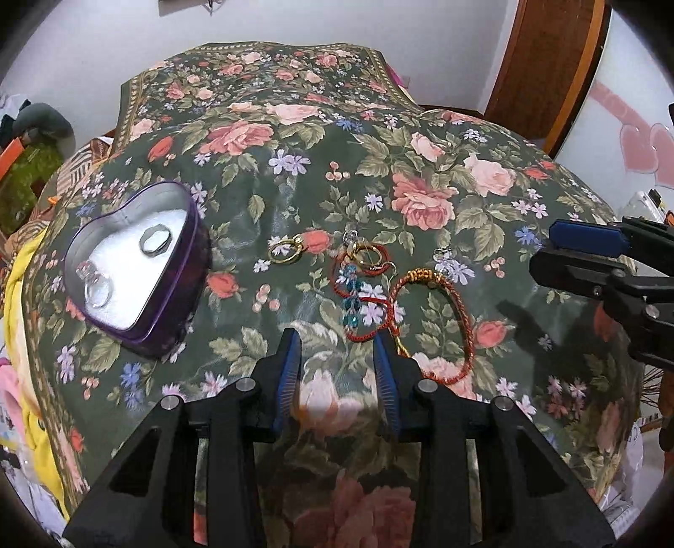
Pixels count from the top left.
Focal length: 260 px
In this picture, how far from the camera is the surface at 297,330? It's about 0.126 m away.
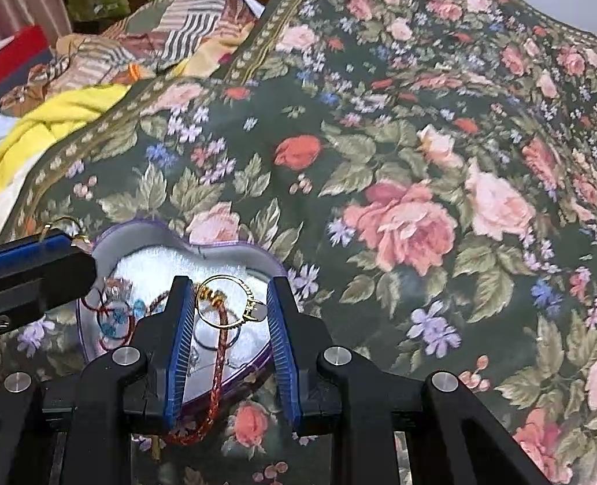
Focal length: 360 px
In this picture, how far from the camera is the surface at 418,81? It's about 0.371 m away.
